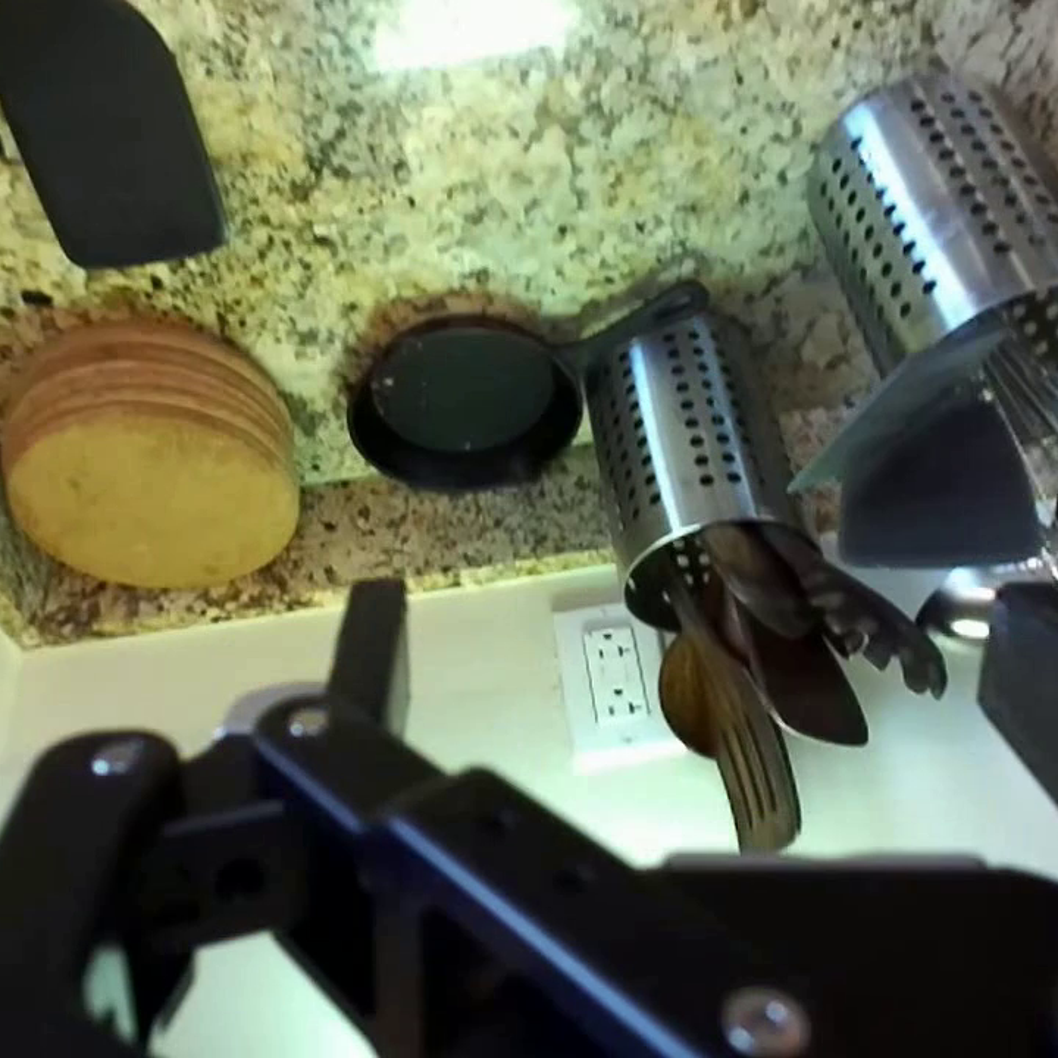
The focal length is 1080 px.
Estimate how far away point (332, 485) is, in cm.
79.3
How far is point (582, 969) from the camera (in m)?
0.075
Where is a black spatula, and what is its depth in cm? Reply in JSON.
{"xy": [85, 75], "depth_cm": 53.9}
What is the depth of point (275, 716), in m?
0.115
